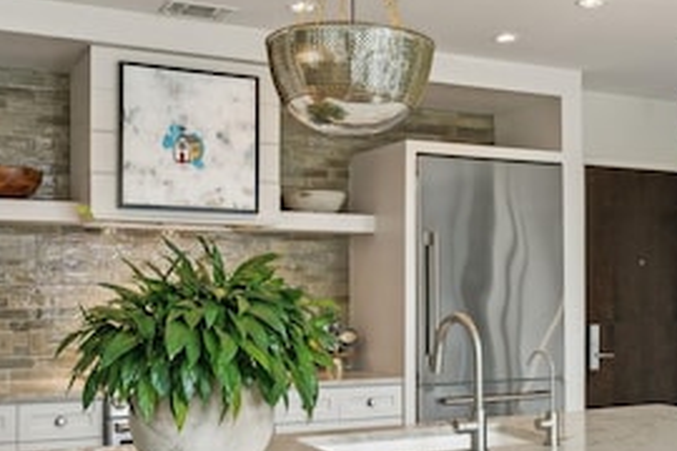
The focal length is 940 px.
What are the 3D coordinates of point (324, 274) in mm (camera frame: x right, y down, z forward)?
(-73, 275, 5185)

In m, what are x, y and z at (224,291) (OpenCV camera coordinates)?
(-0.24, 0.15, 2.03)

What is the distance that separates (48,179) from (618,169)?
3355mm

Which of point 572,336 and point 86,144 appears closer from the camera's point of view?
point 86,144

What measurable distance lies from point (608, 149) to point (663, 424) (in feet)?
10.2

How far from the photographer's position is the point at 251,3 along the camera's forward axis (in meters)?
4.06

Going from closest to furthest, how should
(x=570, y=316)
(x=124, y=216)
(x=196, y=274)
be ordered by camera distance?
(x=196, y=274)
(x=124, y=216)
(x=570, y=316)

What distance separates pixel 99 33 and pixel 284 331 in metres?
2.54

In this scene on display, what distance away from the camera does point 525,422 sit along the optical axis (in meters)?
3.01

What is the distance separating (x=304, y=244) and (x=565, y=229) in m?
1.42

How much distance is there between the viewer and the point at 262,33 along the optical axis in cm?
448

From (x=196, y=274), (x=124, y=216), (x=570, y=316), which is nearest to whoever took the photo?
(x=196, y=274)

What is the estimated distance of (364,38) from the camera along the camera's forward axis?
6.53 ft

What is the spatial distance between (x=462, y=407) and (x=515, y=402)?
296 millimetres

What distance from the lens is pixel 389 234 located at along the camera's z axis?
15.8 ft

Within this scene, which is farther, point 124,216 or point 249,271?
point 124,216

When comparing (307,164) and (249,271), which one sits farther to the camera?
(307,164)

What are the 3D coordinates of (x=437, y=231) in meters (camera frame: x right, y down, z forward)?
(0.50, 0.04, 4.73)

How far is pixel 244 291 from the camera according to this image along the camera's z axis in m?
2.04

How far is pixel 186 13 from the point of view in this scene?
4.21 meters

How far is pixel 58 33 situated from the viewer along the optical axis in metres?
4.08

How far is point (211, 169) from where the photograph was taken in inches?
170

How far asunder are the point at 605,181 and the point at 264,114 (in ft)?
7.80
